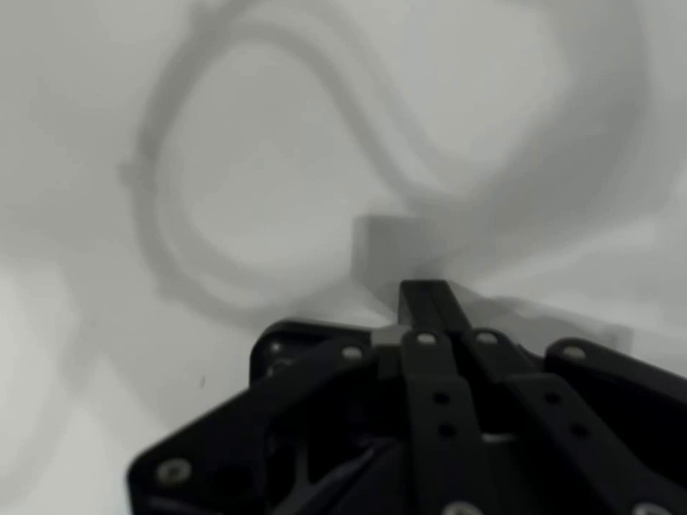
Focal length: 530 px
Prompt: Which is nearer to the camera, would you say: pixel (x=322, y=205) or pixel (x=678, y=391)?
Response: pixel (x=678, y=391)

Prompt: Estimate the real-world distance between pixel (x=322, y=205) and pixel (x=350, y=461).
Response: about 3.3 in

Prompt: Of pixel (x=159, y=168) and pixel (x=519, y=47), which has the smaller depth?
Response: pixel (x=519, y=47)

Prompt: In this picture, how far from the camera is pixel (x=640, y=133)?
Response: about 6.0 in

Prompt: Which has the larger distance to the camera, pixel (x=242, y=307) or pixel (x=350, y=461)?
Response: pixel (x=242, y=307)

